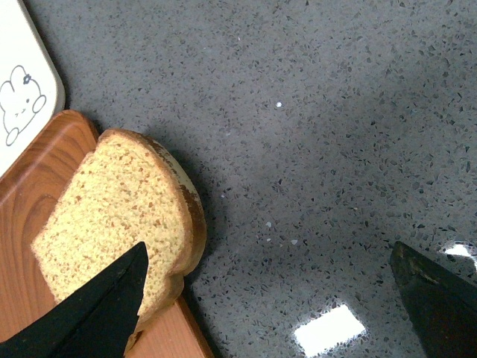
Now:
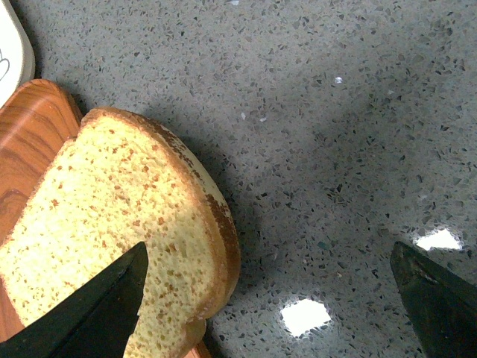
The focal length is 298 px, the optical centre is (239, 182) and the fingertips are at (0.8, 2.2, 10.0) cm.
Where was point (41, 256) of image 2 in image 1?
[67, 239]
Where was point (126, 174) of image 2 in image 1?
[128, 173]
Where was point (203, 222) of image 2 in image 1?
[177, 203]
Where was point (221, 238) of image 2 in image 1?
[189, 213]
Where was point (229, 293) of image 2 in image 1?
[198, 255]
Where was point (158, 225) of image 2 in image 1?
[149, 207]
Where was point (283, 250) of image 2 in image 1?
[242, 229]
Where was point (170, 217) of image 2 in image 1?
[156, 201]
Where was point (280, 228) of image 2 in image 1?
[240, 213]
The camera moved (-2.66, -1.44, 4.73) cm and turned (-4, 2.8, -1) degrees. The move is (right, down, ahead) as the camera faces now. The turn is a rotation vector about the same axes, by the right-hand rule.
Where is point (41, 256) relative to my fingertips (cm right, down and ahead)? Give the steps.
Same point in image 1: (67, 239)
Lens distortion: small
Corrected for the turn = (67, 239) rotated by (4, -2.8, 1) degrees = (48, 216)
Shift in y = 216 − 256 = -40 px
Pixels from centre = 216 − 182 = 34 px
Depth = (focal length × move down − pixels from centre × move ahead) ÷ shift = (298 × (-1.44) − 34 × 4.73) ÷ (-40) = (-429.12 − 160.82) ÷ (-40) = -589.94 ÷ (-40) = 14.7 cm
Right of the camera ≈ -9.9 cm
Down from the camera ≈ 3.7 cm
From the fingertips = (right, down, depth) − fingertips = (-9.9, 3.7, 14.7) − (0.8, 2.2, 10.0) = (-10.7, 1.5, 4.7) cm
Would closing now pinch that exact spot? no
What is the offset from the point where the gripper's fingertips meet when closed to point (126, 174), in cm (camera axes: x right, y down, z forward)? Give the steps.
Same point in image 1: (128, 173)
Lens distortion: small
Corrected for the turn = (128, 173) rotated by (4, -2.8, 1) degrees = (111, 150)
Shift in y = 150 − 174 = -24 px
Pixels from centre = 150 − 182 = -32 px
Depth = (focal length × move down − pixels from centre × move ahead) ÷ shift = (298 × (-1.44) − (-32) × 4.73) ÷ (-24) = (-429.12 − (-151.36)) ÷ (-24) = -277.76 ÷ (-24) = 11.6 cm
Right of the camera = (x − centre x) × depth ÷ focal length = (126 − 239) × 11.6 ÷ 298 = -4.4 cm
Down from the camera = (y − centre y) × depth ÷ focal length = (174 − 182) × 11.6 ÷ 298 = -0.3 cm
From the fingertips = (right, down, depth) − fingertips = (-4.4, -0.3, 11.6) − (0.8, 2.2, 10.0) = (-5.2, -2.5, 1.6) cm
Would closing now pinch that exact spot? no
